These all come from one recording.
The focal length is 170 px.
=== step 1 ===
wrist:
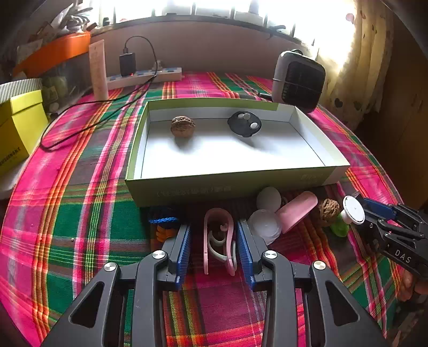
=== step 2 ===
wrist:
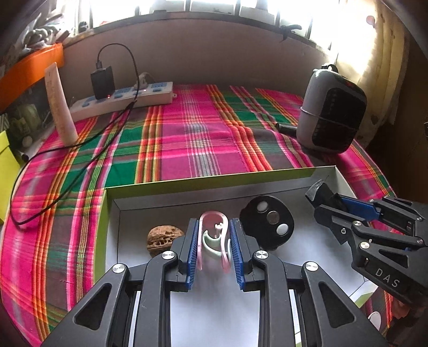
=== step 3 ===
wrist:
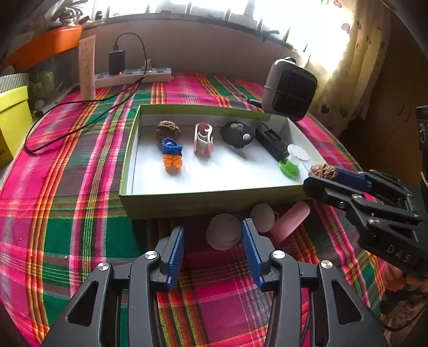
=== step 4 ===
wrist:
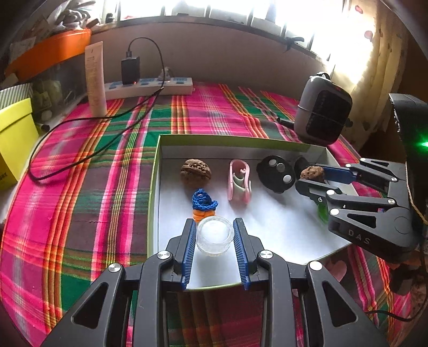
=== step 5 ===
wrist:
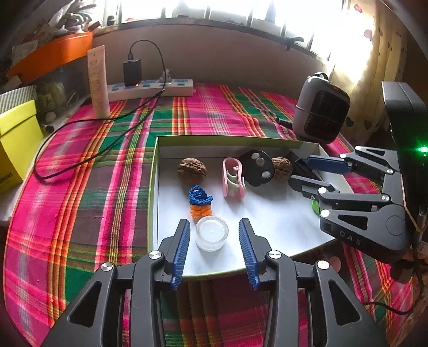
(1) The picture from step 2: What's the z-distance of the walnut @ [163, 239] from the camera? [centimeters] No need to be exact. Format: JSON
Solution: {"estimate_cm": 11}
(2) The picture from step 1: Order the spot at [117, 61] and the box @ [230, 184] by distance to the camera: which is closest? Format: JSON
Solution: {"estimate": "box @ [230, 184]"}
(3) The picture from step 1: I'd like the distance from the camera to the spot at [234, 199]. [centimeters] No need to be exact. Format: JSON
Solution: {"estimate_cm": 15}
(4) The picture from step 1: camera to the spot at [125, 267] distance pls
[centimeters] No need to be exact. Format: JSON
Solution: {"estimate_cm": 7}
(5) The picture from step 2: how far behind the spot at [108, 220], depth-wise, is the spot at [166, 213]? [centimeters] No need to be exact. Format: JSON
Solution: {"estimate_cm": 3}
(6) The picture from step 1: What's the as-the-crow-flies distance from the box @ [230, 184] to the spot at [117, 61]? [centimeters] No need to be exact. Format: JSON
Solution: {"estimate_cm": 60}
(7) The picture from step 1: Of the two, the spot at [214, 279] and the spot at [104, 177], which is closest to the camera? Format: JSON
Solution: {"estimate": "spot at [214, 279]"}
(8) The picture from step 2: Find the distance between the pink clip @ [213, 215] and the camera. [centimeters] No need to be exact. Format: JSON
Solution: {"estimate_cm": 12}
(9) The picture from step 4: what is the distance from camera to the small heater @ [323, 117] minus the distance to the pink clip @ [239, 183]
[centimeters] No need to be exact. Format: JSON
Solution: {"estimate_cm": 8}
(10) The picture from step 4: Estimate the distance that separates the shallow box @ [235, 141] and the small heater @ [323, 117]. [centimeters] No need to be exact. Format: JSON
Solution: {"estimate_cm": 20}
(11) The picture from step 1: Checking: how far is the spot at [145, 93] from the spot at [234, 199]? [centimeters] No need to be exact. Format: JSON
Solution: {"estimate_cm": 31}
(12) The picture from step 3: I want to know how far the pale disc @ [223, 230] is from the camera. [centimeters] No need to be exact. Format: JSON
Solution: {"estimate_cm": 12}
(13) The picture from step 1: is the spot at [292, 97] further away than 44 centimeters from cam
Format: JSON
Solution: {"estimate": false}
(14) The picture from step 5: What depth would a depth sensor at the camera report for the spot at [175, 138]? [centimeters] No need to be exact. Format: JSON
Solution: {"estimate_cm": 18}
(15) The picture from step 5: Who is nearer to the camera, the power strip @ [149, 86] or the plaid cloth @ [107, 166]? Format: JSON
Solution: {"estimate": "plaid cloth"}
